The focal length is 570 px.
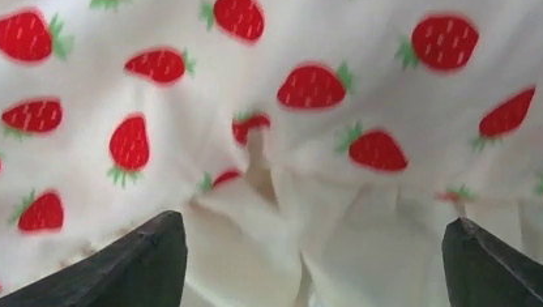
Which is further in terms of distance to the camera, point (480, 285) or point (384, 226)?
point (384, 226)

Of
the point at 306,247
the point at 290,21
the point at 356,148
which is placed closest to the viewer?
the point at 290,21

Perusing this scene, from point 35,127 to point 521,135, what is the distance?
139 mm

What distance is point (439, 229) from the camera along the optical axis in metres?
0.169

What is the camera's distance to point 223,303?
0.200 metres

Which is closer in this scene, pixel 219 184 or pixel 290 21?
pixel 290 21

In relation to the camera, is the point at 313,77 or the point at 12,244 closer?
the point at 313,77

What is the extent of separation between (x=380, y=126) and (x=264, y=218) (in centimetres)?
6.2

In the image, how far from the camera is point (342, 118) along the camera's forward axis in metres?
0.149

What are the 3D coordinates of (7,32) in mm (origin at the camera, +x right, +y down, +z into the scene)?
(-66, -31, 149)

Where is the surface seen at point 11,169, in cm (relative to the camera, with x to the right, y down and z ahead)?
(-8.1, 0.5, 18.5)

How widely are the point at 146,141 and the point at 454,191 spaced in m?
0.091

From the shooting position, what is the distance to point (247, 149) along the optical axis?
0.173 m

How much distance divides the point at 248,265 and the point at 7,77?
0.097 meters

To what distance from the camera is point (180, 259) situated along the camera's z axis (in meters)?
0.151

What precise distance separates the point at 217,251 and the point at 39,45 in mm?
86

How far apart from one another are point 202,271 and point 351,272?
52mm

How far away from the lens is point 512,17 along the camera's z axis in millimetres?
130

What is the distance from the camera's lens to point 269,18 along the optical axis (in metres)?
0.136

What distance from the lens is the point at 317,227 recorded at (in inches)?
6.89

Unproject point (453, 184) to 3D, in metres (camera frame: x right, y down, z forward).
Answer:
(0.053, 0.009, 0.158)

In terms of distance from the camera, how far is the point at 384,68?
0.449 feet

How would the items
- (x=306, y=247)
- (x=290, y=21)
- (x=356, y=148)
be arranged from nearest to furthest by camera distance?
(x=290, y=21) → (x=356, y=148) → (x=306, y=247)
